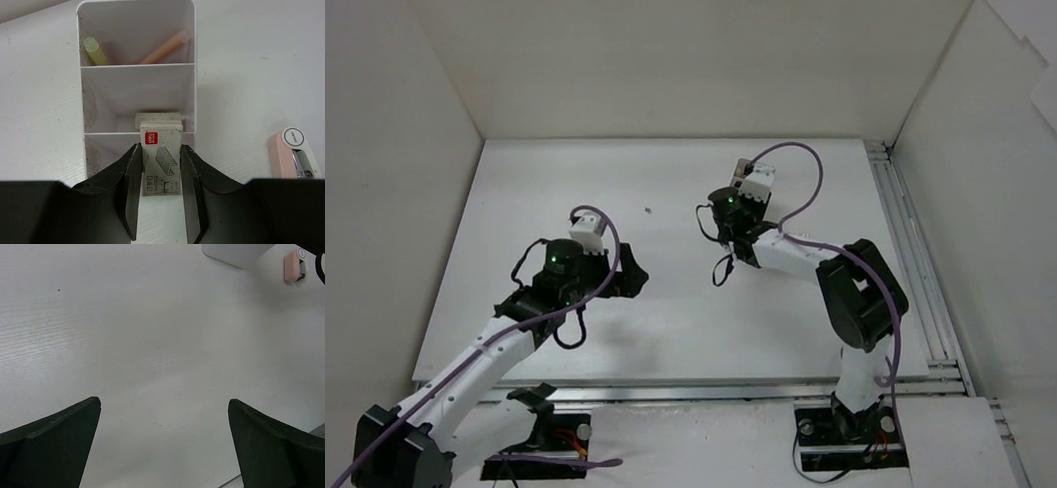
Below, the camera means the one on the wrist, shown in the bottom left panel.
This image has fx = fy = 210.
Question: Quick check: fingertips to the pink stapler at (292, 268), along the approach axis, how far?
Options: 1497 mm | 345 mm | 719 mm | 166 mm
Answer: 345 mm

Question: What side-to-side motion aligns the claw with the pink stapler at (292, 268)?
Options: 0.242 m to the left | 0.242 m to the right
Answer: 0.242 m to the right

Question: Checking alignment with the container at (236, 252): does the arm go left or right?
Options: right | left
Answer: right

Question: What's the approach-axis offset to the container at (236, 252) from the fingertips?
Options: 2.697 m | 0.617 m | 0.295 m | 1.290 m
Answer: 0.295 m

